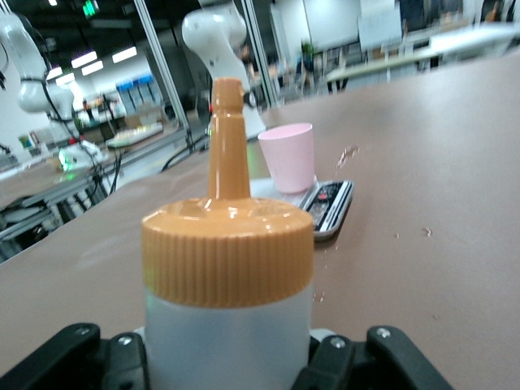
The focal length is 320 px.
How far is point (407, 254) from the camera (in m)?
0.314
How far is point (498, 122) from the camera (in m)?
0.576
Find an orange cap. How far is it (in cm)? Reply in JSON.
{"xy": [228, 248], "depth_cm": 8.0}
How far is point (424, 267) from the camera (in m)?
0.291
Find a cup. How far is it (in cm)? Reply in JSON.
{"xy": [288, 145], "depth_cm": 40.0}
